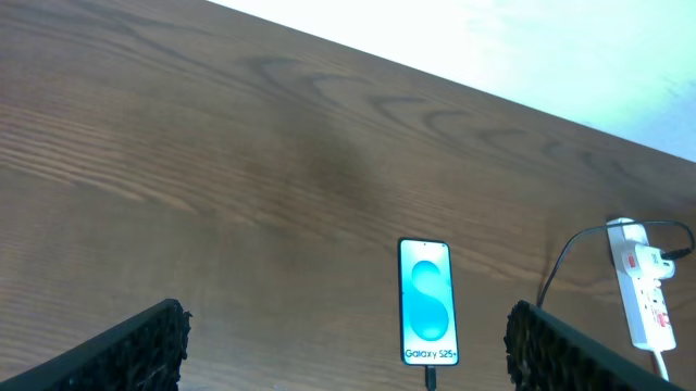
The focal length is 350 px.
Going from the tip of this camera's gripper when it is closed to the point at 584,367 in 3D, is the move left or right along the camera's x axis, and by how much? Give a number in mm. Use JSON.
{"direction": "right", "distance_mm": 45}

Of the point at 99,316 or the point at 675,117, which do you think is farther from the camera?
the point at 675,117

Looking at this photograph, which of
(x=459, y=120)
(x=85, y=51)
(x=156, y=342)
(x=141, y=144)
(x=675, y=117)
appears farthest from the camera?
(x=675, y=117)

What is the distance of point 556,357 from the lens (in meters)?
0.07

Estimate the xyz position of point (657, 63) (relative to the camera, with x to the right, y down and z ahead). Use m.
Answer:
(0.497, -0.215, 0.566)

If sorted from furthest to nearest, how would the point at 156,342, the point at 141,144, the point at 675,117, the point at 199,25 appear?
the point at 675,117 → the point at 199,25 → the point at 141,144 → the point at 156,342

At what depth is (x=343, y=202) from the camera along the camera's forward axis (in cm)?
49.2

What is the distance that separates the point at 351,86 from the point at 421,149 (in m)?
0.15

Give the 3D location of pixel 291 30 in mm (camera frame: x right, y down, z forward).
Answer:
(-99, -279, 593)

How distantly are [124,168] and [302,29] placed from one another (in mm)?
360

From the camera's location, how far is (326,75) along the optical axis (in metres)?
0.57

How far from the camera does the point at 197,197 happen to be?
440 millimetres

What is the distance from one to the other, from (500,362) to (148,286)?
44.5 centimetres

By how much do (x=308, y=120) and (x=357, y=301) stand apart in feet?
0.89

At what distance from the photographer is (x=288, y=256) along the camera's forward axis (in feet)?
1.45

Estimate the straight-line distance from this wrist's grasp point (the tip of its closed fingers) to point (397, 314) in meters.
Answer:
0.38

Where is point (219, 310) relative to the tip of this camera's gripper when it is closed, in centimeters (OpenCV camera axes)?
(-14.7, 9.5, 30.1)

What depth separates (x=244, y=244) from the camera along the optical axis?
43.3 cm

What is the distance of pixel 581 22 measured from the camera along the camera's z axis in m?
0.52

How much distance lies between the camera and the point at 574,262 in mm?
564

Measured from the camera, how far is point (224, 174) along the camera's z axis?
0.46 m

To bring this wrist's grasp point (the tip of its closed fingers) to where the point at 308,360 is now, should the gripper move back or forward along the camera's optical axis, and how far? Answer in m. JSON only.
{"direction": "forward", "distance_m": 0.306}

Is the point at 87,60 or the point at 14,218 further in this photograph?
the point at 87,60

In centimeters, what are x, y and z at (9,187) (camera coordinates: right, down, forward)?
(-37.7, -1.0, 38.6)

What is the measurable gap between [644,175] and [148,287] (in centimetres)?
88.4

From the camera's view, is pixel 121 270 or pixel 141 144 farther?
pixel 141 144

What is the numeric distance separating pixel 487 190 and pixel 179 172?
18.01 inches
